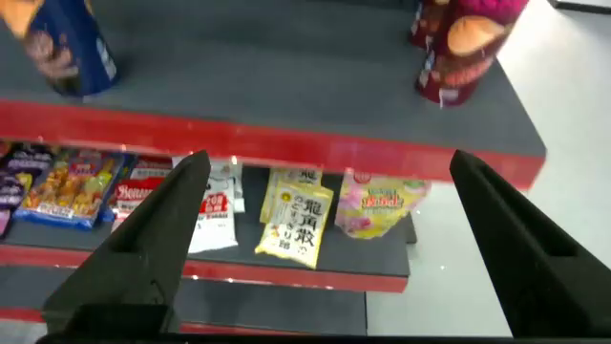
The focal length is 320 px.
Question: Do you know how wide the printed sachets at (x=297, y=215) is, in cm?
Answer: 12.2

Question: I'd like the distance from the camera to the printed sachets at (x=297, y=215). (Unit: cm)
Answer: 71.4

